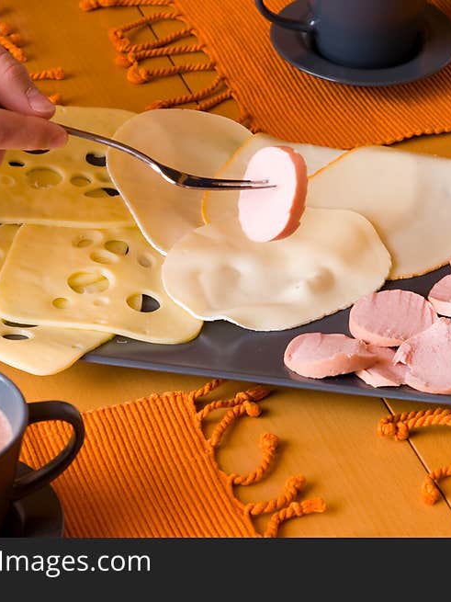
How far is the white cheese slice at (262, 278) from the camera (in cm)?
107.7
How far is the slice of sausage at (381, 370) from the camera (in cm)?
101.0
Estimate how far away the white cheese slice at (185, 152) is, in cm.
115.1
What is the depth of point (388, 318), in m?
1.04
